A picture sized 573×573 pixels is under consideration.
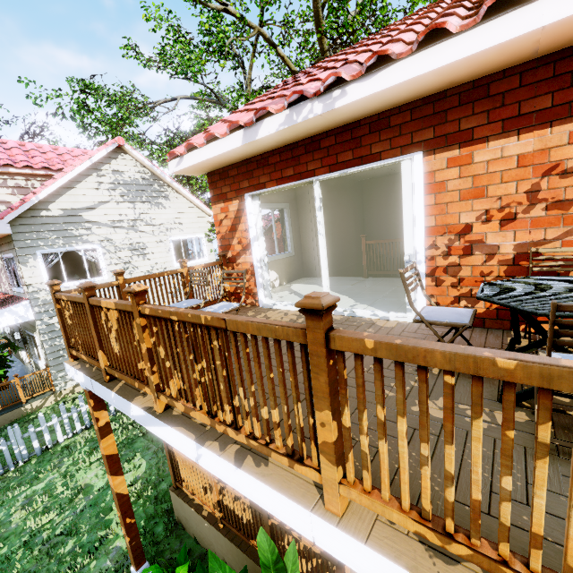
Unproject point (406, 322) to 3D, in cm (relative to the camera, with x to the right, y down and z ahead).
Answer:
(162, 49, 387)

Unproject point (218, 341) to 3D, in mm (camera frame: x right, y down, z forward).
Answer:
(-418, 340, 1771)

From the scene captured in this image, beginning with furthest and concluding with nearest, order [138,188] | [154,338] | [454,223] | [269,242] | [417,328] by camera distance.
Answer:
[269,242] → [138,188] → [417,328] → [454,223] → [154,338]

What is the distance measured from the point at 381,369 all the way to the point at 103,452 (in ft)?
15.4

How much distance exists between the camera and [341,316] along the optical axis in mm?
4449

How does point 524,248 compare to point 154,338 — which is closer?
point 154,338

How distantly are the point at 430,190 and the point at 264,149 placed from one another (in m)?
2.60

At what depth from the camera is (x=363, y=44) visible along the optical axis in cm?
484

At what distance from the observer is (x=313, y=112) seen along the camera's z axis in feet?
11.3

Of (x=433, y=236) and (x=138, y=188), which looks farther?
(x=138, y=188)

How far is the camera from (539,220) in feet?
9.55

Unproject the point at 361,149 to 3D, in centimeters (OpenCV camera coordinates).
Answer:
(100, -182, 382)

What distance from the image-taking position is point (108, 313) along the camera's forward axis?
9.00 feet

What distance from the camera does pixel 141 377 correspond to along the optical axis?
8.53ft

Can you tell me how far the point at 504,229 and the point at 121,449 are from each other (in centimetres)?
943

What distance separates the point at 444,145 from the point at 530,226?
1.26m

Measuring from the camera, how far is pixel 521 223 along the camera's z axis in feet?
9.84

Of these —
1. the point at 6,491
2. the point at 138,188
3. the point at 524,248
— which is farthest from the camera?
the point at 138,188

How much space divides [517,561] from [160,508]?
654cm

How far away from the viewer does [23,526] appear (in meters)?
5.75

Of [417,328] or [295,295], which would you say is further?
[295,295]

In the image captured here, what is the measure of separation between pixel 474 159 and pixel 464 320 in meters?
1.91

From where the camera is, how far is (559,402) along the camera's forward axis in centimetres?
202
